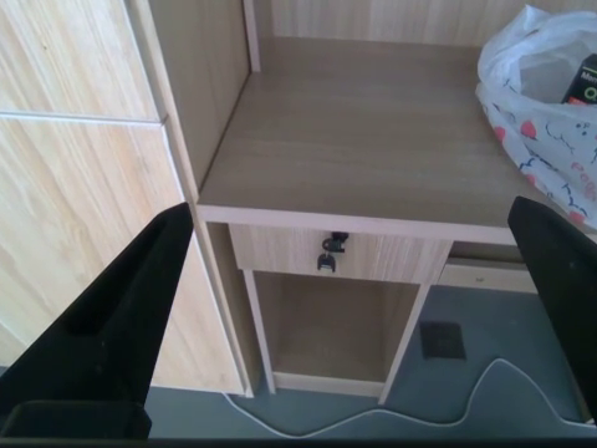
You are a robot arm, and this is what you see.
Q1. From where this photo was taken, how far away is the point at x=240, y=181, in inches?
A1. Along the camera's viewing axis, the point at x=240, y=181 is 19.8 in out.

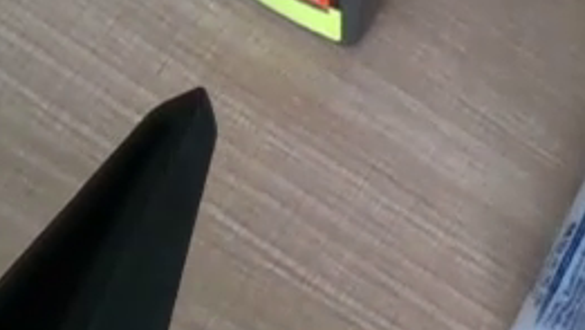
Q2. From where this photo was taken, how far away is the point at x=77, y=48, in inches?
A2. Along the camera's viewing axis, the point at x=77, y=48 is 11.0 in out.

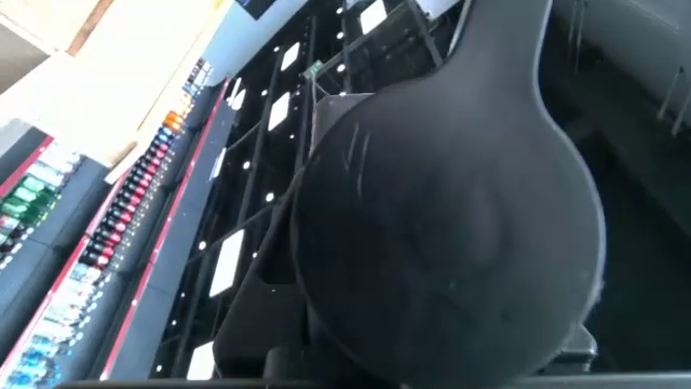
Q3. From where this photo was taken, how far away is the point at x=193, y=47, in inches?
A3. Along the camera's viewing axis, the point at x=193, y=47 is 40.3 in out.

